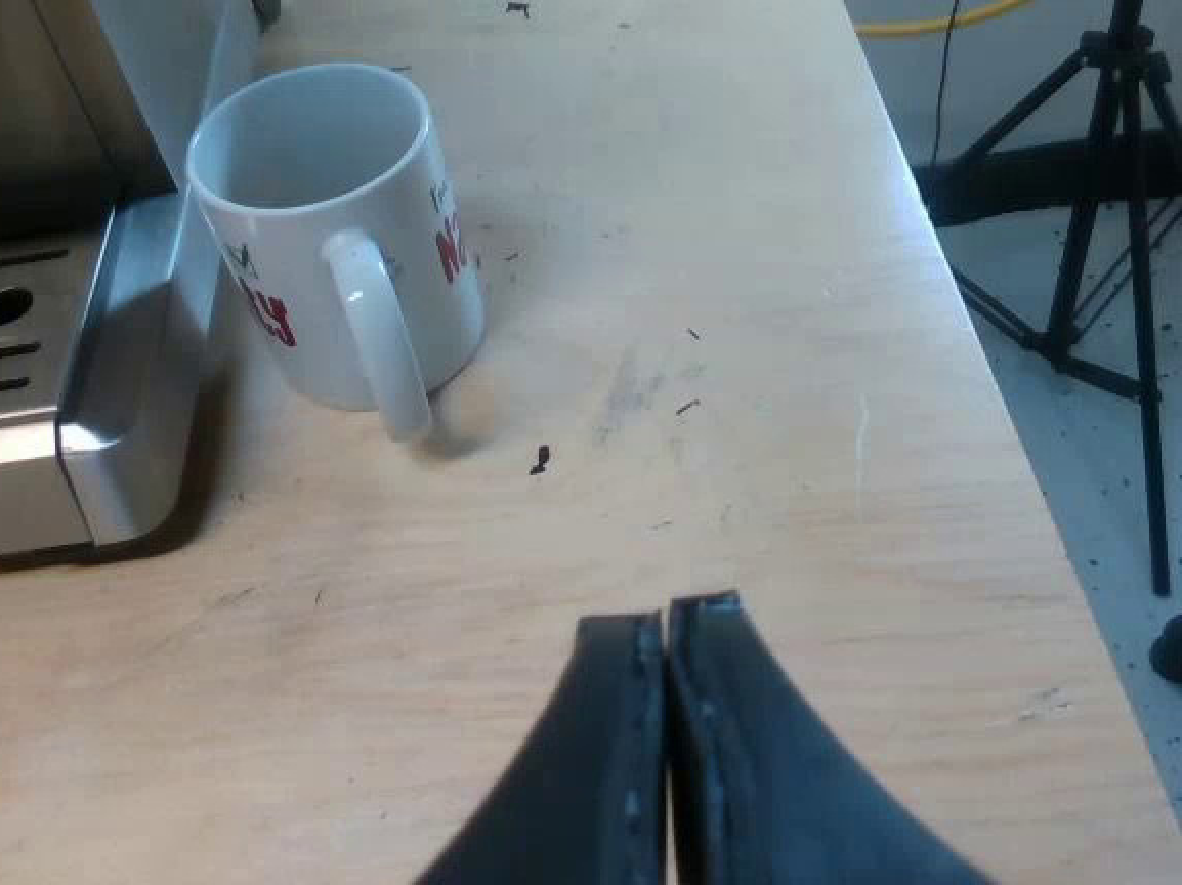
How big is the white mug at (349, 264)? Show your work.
Physical size ≈ 13.9 cm
Edge pixels: (285, 73), (407, 438)
Apparent size = √((407 − 285)² + (438 − 73)²) = 385 px
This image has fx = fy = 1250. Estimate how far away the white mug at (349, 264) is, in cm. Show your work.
Depth = focal length × physical size ÷ apparent size = 1250 × 13.9 ÷ 385 = 45.1 cm
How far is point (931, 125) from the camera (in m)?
1.462
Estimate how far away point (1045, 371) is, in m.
1.464
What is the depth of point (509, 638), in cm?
39.4
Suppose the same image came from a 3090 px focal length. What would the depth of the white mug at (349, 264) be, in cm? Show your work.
Depth = focal length × physical size ÷ apparent size = 3090 × 13.9 ÷ 385 = 111.6 cm
